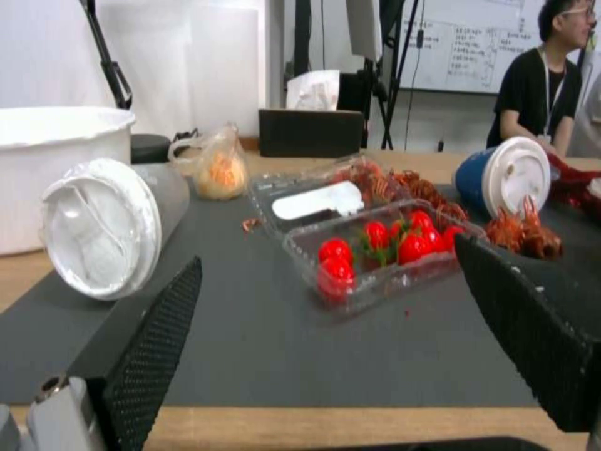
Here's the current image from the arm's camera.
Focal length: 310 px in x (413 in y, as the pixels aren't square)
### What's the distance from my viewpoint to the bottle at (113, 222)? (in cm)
24.0 cm

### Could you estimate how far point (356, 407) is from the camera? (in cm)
18.8 cm

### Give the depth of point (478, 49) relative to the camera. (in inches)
93.2 in

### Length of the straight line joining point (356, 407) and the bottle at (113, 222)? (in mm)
208 mm

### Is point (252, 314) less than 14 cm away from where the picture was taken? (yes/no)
no

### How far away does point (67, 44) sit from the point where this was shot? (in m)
0.726 m

